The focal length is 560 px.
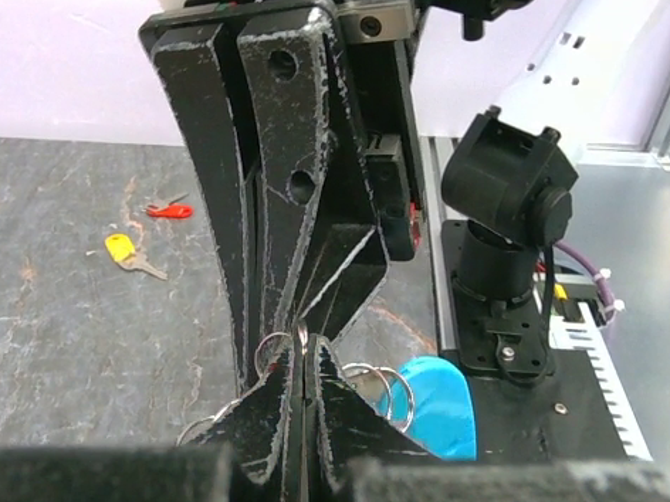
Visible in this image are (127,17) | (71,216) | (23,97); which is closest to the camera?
(71,216)

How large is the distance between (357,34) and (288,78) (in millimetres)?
22

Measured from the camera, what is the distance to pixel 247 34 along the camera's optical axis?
13.7cm

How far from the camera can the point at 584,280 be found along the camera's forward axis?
1.669ft

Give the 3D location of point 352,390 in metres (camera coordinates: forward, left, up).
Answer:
(0.108, -0.003, -0.027)

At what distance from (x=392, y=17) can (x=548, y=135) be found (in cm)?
26.5

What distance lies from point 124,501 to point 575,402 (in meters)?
0.416

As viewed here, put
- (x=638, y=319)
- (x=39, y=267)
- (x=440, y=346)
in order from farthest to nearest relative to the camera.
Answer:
(x=39, y=267), (x=638, y=319), (x=440, y=346)

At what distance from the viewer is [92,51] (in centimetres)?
68.6

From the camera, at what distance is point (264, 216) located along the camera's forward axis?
0.160 meters

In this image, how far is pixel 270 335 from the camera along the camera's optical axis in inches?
6.47

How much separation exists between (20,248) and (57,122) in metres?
0.286

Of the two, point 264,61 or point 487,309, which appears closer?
point 264,61

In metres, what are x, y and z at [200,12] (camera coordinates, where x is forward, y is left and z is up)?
(0.150, 0.036, 0.064)

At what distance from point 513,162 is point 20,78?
64.2 cm

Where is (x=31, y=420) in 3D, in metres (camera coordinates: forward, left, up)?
(0.367, 0.209, -0.117)

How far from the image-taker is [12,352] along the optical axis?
41.7cm

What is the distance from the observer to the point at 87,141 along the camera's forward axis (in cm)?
75.2

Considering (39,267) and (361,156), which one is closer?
(361,156)

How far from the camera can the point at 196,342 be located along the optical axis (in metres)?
0.434

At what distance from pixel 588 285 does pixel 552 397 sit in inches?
5.81

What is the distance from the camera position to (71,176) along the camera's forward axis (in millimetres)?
638

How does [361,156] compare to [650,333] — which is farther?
[650,333]
